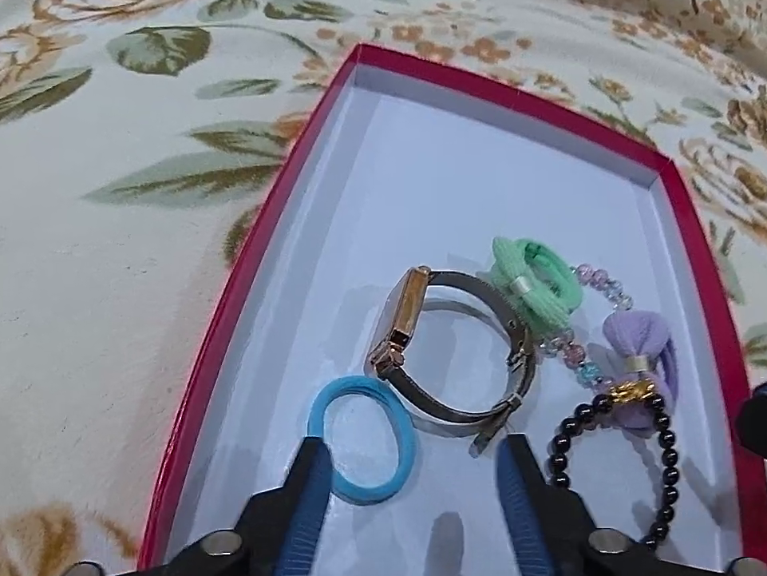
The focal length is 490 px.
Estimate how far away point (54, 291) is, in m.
0.159
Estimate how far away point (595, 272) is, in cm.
22.6
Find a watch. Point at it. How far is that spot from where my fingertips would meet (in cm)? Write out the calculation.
Where the fingertips would meet: at (412, 452), depth ≈ 13.1 cm
Watch: at (403, 308), depth ≈ 15.9 cm
Forward = object depth − fingertip depth = 15.9 − 13.1 = 2.8 cm
Right of the fingertips ≈ -0.3 cm
Down from the fingertips ≈ -4.0 cm
Distance = √(forward² + right² + down²) = √(2.8² + (-0.3)² + (-4.0)²) = 4.9 cm
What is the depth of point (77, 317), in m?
0.154
